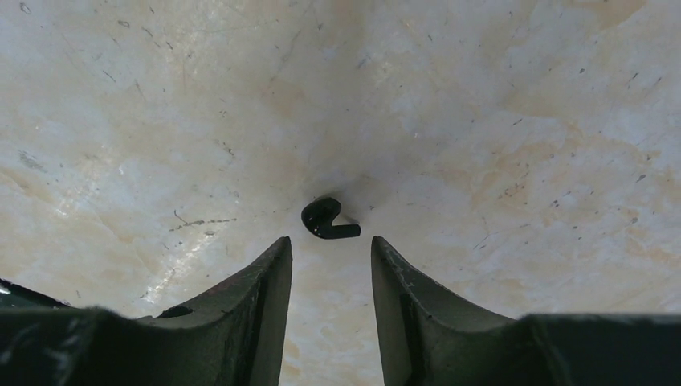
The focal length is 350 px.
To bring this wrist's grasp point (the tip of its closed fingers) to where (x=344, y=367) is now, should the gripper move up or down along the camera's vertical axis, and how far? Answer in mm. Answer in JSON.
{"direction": "down", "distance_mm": 101}

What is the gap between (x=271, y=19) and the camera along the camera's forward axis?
0.12 metres

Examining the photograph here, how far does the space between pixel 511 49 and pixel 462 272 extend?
0.393 feet

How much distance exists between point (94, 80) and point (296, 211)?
0.09m

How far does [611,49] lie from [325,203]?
127 mm

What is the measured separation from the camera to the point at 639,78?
138 mm

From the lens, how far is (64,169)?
141 millimetres

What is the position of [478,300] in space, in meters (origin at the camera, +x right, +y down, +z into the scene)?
(0.085, 0.064, 0.213)

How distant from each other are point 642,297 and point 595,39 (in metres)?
0.19

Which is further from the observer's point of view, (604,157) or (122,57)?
(604,157)

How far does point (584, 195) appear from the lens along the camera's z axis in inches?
6.75

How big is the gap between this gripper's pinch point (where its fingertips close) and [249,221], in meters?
0.04

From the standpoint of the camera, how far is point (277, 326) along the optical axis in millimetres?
107

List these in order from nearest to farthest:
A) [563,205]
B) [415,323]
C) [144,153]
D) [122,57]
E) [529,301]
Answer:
[415,323], [122,57], [144,153], [563,205], [529,301]

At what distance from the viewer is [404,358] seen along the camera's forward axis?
75 mm

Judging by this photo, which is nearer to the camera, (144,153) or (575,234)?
(144,153)

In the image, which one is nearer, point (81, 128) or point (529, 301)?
point (81, 128)

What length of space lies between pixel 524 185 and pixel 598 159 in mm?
35

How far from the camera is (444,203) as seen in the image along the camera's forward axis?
0.17m

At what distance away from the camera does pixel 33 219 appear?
15.4cm

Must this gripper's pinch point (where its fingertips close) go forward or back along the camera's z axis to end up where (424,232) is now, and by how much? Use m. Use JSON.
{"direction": "forward", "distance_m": 0.028}

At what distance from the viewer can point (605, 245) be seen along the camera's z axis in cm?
19.4

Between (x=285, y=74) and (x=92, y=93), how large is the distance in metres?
0.07

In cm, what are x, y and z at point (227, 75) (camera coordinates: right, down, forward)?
(-4.1, -4.3, 12.5)

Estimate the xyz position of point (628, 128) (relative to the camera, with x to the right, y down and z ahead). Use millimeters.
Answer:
(127, -29, 151)

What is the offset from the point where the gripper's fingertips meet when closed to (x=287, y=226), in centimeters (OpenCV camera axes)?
(-2.1, -0.6, 1.9)

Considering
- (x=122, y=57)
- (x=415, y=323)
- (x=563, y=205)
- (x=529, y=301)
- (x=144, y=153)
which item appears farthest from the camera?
(x=529, y=301)
